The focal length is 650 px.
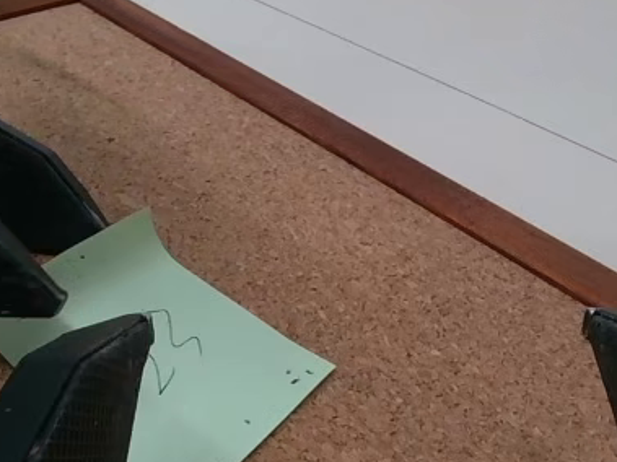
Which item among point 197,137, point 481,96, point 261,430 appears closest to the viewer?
point 261,430

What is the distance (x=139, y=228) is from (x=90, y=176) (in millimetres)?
35

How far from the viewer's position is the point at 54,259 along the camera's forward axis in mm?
168

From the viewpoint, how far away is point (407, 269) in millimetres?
184

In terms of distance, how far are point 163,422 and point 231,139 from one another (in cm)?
11.7

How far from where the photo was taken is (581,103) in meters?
0.298

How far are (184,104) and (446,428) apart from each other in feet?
0.514

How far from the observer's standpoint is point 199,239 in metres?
0.185

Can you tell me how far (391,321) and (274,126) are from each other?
0.099m

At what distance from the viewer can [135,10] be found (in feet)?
0.990

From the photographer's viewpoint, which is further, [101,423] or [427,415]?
[427,415]

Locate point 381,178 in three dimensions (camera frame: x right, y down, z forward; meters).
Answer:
(0.024, -0.017, 0.217)

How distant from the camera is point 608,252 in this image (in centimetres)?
21.7

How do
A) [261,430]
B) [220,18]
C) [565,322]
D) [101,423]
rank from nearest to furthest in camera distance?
1. [101,423]
2. [261,430]
3. [565,322]
4. [220,18]

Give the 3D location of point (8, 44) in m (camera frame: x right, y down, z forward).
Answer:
(-0.124, -0.077, 0.269)

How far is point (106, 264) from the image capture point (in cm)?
17.3

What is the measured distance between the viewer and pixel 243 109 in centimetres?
24.5

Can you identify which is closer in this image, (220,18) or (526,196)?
(526,196)

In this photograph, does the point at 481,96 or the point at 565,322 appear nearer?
the point at 565,322

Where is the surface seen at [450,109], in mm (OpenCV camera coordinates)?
(61, -52, 280)

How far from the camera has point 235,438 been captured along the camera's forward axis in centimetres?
13.6

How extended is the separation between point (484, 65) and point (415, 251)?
0.529 feet

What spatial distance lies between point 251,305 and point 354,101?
136 millimetres
